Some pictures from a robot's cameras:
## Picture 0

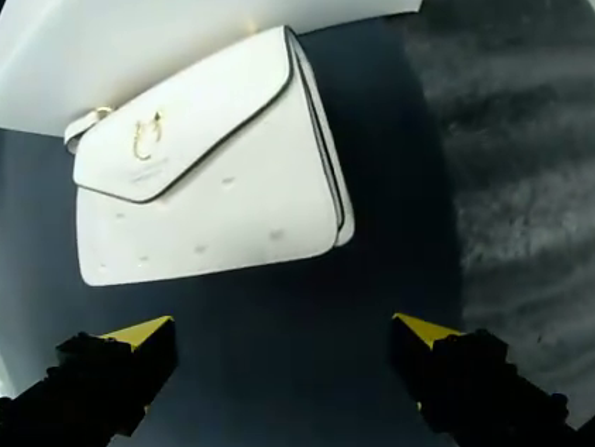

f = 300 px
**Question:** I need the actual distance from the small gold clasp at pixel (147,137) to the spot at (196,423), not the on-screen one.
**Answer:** Somewhere around 27.1 cm.

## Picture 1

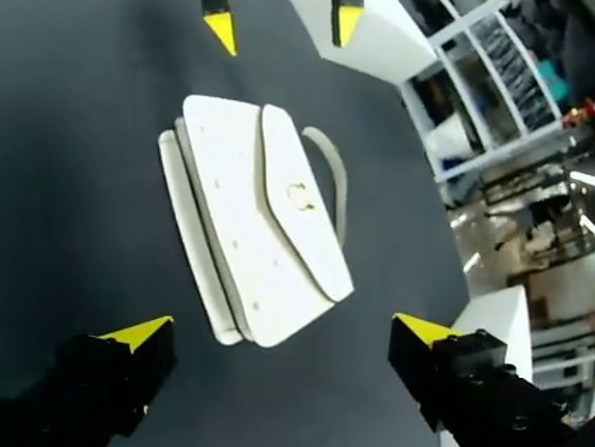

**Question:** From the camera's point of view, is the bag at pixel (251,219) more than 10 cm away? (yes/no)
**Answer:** Yes

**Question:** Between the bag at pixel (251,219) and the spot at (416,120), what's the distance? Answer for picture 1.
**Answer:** 263.8 cm

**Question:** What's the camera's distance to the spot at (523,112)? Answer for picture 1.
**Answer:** Around 176.6 cm.

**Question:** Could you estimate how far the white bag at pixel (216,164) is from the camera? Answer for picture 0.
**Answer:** The camera is 14.4 cm from the white bag at pixel (216,164).

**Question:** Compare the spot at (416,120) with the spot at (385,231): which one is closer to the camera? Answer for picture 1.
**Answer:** Closer: the spot at (385,231)

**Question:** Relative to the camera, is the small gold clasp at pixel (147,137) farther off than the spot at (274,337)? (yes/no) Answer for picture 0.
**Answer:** No

